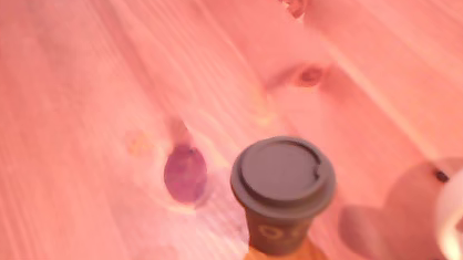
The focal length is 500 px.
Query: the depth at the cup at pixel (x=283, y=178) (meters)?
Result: 0.167 meters
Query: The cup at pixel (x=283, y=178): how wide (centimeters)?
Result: 3.4 centimeters
